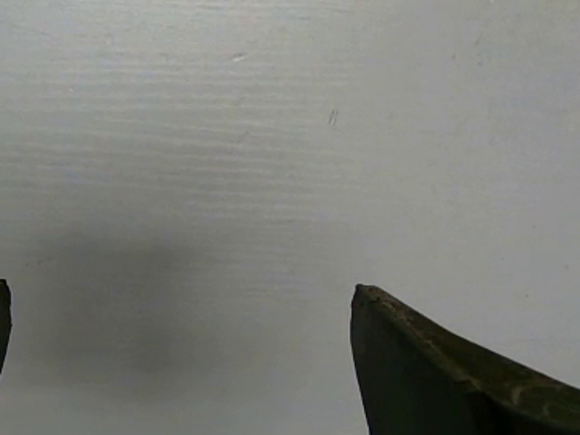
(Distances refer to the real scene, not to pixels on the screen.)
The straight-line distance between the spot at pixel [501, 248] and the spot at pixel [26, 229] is 224 mm.
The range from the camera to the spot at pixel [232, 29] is 254 mm.
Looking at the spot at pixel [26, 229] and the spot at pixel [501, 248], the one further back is the spot at pixel [501, 248].
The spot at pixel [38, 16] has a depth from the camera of 234 mm.
